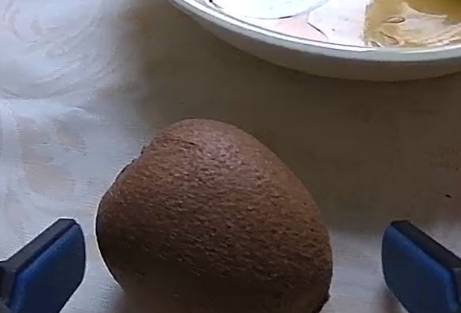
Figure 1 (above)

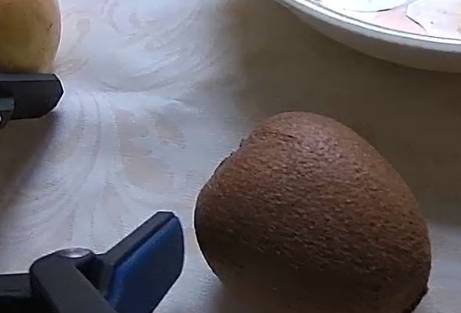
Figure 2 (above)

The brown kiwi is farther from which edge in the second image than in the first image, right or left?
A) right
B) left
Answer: B
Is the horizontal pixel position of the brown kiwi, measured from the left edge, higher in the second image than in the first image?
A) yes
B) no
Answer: A
